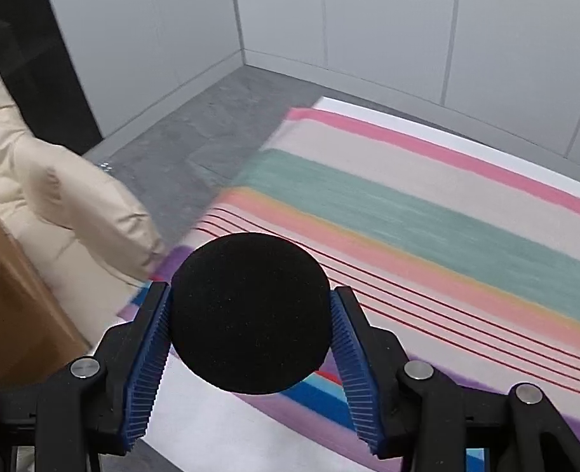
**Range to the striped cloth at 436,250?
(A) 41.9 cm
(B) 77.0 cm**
(A)

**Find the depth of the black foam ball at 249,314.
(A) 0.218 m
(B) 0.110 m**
(B)

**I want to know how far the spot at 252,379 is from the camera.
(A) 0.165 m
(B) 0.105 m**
(B)

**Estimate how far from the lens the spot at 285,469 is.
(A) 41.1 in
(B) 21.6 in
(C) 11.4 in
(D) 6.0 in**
(C)

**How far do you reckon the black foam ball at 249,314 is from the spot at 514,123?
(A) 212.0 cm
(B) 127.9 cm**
(B)

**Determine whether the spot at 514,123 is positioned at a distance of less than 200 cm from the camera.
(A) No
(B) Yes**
(B)

